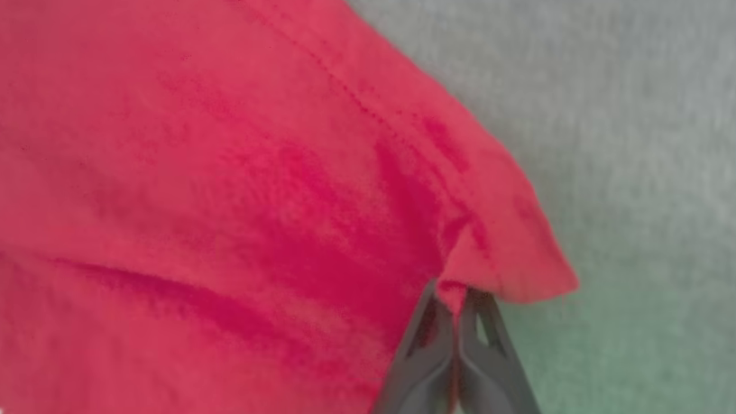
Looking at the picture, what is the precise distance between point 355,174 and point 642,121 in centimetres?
8.4

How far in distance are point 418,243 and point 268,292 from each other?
41 millimetres

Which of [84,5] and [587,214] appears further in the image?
[84,5]

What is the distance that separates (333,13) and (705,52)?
4.36 inches

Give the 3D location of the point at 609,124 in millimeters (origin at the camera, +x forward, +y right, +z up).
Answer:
(121, 70, 24)

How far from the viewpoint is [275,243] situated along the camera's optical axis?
0.123 meters

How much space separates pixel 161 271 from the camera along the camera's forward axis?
125 mm

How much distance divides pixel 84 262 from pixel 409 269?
0.086 m

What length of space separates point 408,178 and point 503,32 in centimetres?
5.8

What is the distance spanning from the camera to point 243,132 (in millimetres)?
129

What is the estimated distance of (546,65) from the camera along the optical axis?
127 mm

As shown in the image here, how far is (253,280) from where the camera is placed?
12.3 cm

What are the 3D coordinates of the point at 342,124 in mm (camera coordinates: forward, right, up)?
(123, -6, 22)

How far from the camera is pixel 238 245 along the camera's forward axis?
126 mm

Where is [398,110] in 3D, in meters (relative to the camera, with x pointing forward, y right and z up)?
(0.119, 0.008, 0.025)

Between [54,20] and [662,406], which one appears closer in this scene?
[662,406]

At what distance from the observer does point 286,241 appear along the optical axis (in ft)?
0.403

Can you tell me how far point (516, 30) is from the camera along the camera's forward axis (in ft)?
0.428

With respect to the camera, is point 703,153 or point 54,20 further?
point 54,20

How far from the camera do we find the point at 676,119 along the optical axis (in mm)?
118

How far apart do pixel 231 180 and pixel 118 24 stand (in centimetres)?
6.0
